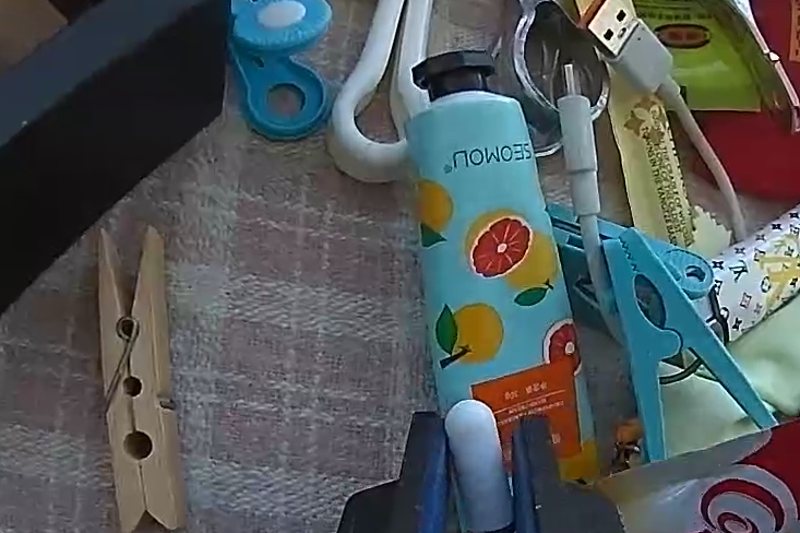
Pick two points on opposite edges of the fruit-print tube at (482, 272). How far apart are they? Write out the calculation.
True size ≈ 2.8 cm
Edge pixels: (422, 284), (558, 258)
Size in pixels = √((558 - 422)² + (284 - 258)²) = 138 px
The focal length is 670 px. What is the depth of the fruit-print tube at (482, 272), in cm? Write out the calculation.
Distance = focal length × true size / size in pixels = 670 × 2.8 / 138 = 13.6 cm
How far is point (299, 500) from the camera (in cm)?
12.6
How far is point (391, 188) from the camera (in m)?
0.15
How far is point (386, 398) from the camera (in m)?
0.14
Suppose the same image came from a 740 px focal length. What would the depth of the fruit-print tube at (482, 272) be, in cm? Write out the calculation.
Distance = focal length × true size / size in pixels = 740 × 2.8 / 138 = 15.0 cm
